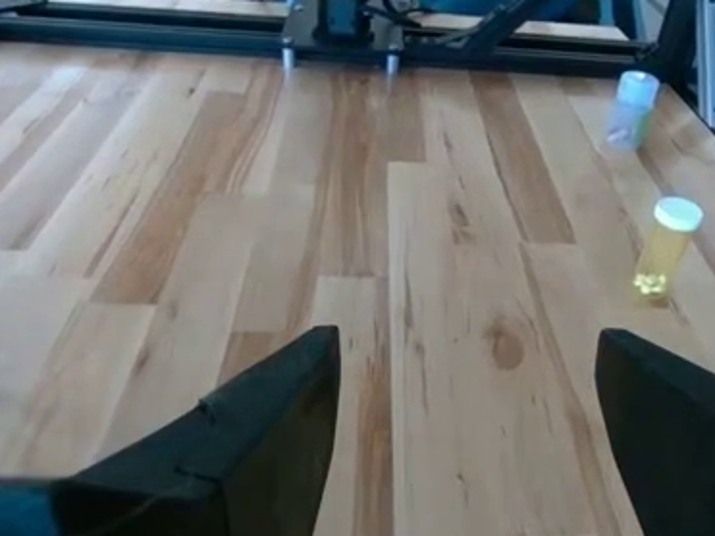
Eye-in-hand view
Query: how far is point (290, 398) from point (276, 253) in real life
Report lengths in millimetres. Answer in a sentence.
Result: Point (276, 253) and point (290, 398) are 335 millimetres apart.
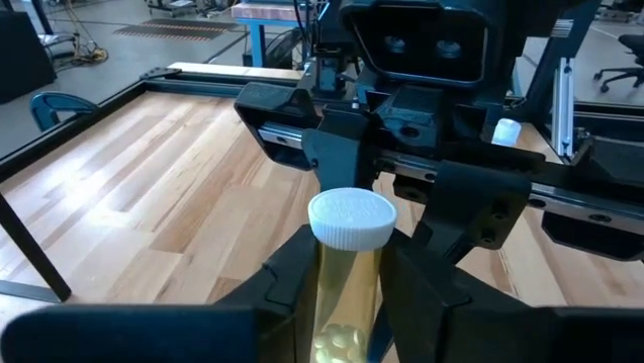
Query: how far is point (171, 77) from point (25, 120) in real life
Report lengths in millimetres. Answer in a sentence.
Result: Point (25, 120) and point (171, 77) are 2516 millimetres apart.
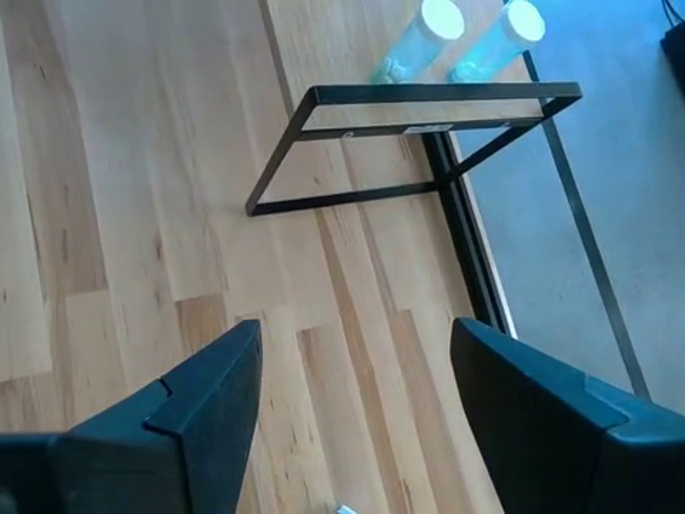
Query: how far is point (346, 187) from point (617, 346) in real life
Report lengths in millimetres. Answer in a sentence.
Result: Point (617, 346) and point (346, 187) are 1722 millimetres apart.
